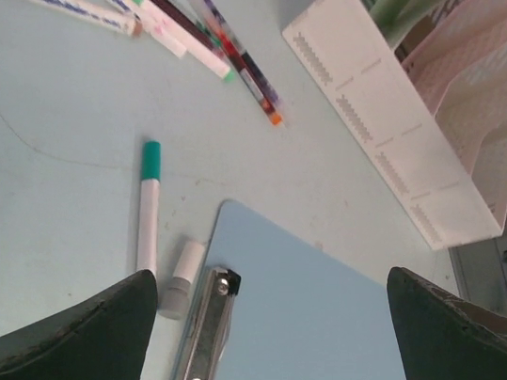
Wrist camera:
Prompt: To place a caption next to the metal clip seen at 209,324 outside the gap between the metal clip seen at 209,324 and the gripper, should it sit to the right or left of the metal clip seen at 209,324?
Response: left

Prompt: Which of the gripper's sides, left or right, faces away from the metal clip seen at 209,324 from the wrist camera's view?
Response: right

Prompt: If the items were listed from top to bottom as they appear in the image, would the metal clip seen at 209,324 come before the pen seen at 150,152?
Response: no

